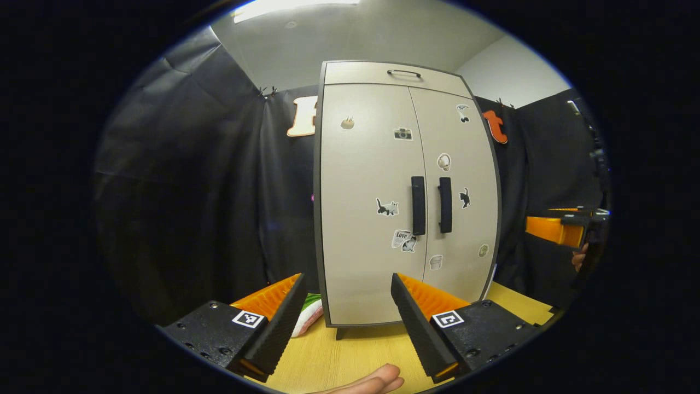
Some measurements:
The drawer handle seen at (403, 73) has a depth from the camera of 40.0 centimetres.
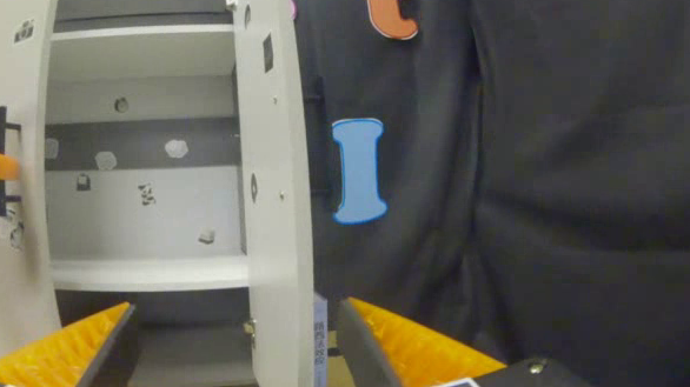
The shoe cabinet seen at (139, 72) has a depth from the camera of 69.0 centimetres.
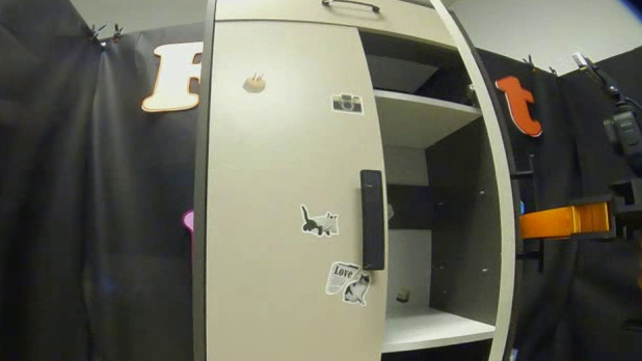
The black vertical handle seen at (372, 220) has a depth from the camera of 42.6 centimetres.
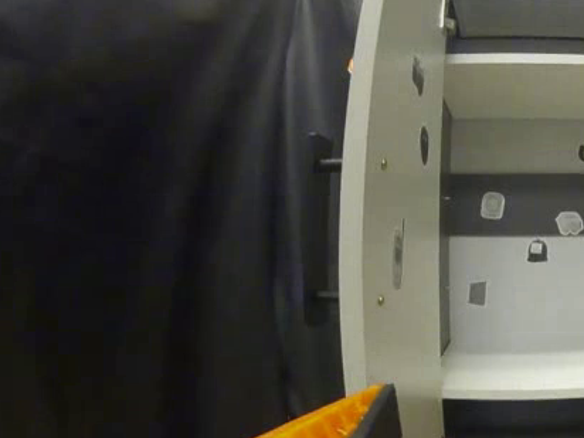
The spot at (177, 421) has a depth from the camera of 67.7 centimetres.
